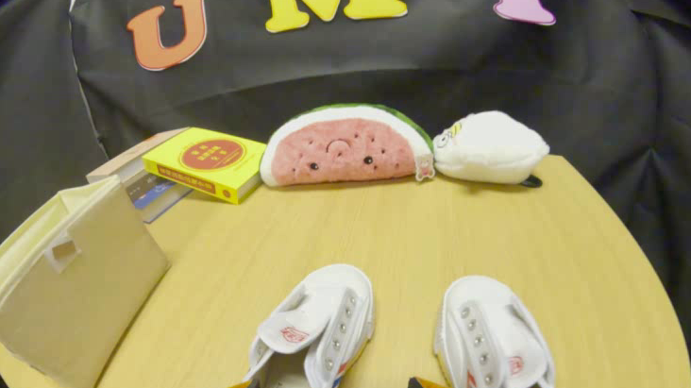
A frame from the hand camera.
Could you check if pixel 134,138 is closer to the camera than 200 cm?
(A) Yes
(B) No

(A) Yes

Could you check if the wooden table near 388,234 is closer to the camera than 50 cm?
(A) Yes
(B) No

(A) Yes

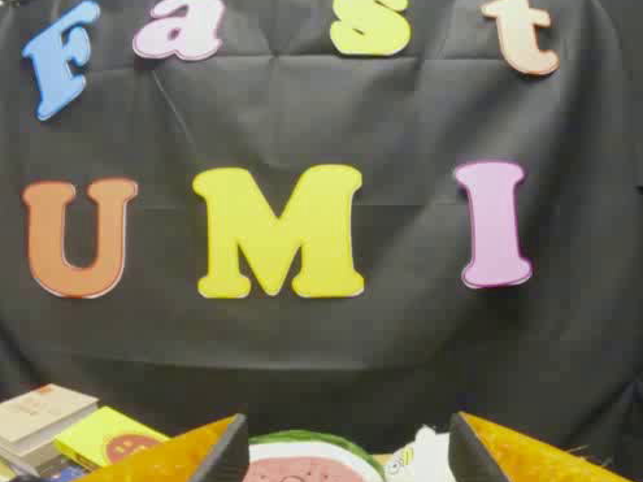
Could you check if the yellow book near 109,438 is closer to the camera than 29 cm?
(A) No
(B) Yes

(A) No

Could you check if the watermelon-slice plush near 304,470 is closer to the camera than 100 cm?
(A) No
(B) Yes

(B) Yes

